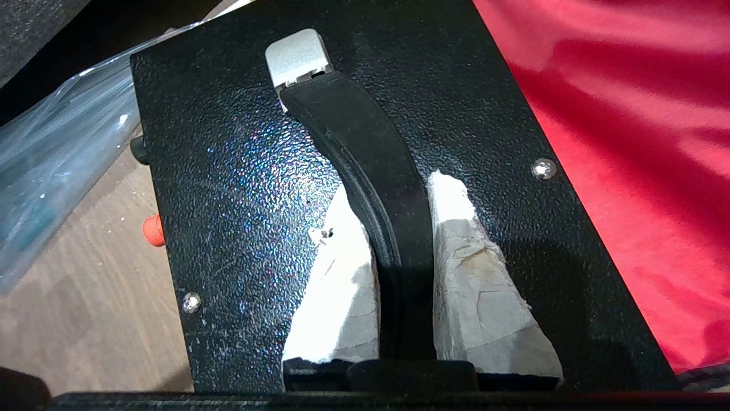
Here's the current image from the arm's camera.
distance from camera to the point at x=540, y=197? about 0.149 meters
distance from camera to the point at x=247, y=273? about 0.153 meters
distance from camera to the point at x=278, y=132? about 0.164 meters
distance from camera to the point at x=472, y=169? about 0.154 meters
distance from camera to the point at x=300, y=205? about 0.156 meters
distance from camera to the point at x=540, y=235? about 0.145 meters
